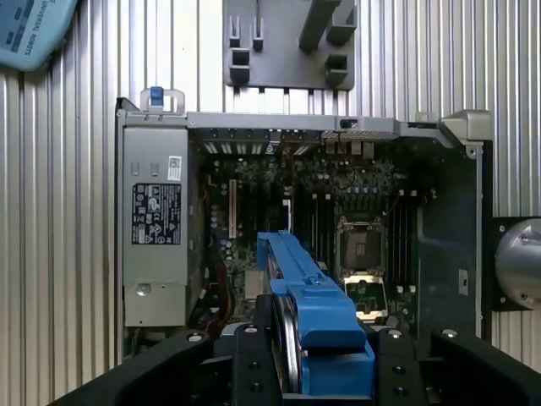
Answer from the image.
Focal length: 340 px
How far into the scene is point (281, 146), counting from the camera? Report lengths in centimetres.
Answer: The camera is 43.8 cm from point (281, 146).
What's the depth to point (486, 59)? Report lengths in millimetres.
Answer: It's about 561 mm away.
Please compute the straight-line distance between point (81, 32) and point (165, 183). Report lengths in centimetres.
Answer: Around 34.5 cm, point to point.
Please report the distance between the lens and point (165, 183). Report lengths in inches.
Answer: 13.8 in, roughly.
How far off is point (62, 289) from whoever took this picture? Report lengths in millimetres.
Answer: Roughly 515 mm.
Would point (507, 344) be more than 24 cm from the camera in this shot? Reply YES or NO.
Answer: YES
